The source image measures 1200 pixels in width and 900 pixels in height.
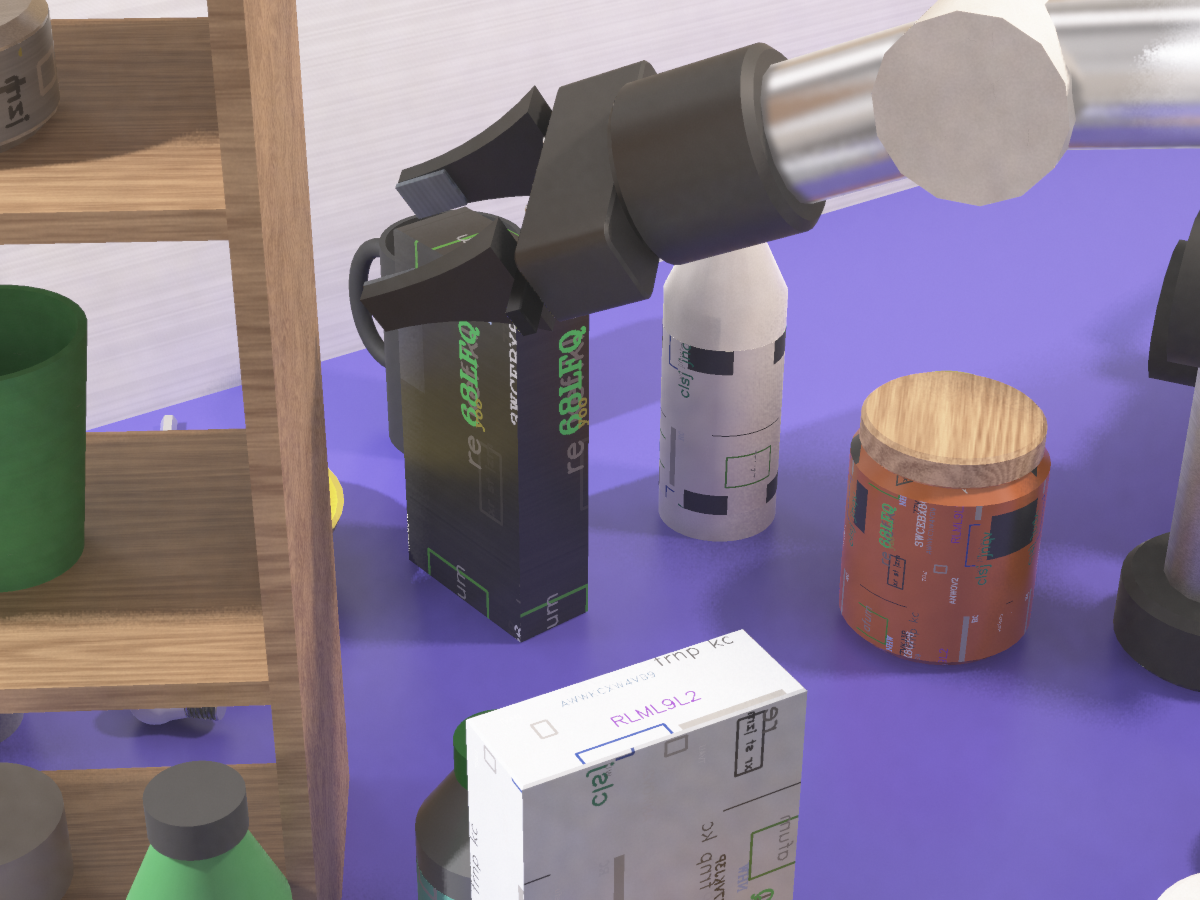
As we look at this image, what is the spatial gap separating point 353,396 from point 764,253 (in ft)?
0.907

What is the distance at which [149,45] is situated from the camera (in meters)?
0.666

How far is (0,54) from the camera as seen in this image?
1.885 feet

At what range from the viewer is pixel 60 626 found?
66.1cm

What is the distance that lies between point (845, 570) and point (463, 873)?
0.303 m

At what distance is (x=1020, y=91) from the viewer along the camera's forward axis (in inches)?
24.17

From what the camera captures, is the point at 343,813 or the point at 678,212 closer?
the point at 678,212

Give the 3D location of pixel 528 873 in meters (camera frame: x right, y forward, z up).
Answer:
(-0.020, 0.589, -0.118)

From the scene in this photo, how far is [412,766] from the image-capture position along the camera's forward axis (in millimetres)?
860

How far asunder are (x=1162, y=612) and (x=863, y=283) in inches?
15.58

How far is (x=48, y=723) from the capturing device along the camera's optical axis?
0.883 m

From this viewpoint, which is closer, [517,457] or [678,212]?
[678,212]

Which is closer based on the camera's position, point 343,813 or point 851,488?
point 343,813

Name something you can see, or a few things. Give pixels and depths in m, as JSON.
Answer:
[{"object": "jar", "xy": [944, 517], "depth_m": 0.877}, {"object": "box", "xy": [495, 451], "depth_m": 0.898}]

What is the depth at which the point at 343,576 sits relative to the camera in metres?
0.979

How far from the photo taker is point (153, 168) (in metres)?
0.582

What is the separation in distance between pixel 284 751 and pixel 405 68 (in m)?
0.547

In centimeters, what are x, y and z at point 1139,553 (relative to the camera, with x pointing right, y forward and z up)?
(23.9, 93.6, -4.6)
